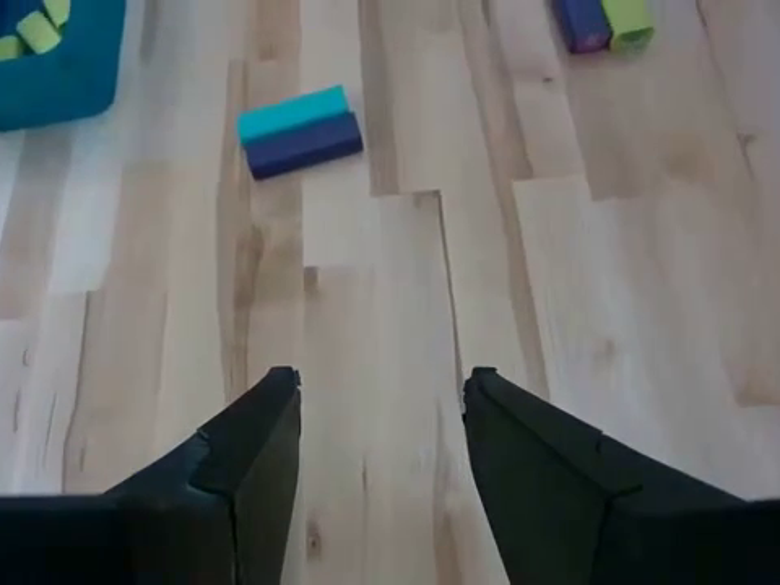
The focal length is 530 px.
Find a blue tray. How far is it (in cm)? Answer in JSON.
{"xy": [36, 90], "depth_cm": 36.6}
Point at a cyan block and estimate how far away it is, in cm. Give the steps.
Position in the image: (275, 119)
Edges: (237, 130), (344, 97)
Span in pixels = √((344 − 237)² + (130 − 97)²) = 112 px
Real span ≈ 7.5 cm
Depth = focal length × real span / span in pixels = 530 × 7.5 / 112 = 35.5 cm
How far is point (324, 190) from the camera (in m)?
0.341
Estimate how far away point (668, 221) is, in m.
0.297
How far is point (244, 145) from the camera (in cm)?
34.9
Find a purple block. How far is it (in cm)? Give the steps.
Position in the image: (322, 140)
Edges: (248, 163), (359, 130)
Span in pixels = √((359 − 248)² + (163 − 130)²) = 116 px
Real span ≈ 7.5 cm
Depth = focal length × real span / span in pixels = 530 × 7.5 / 116 = 34.3 cm
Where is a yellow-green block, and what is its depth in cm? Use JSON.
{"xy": [36, 31], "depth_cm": 42.1}
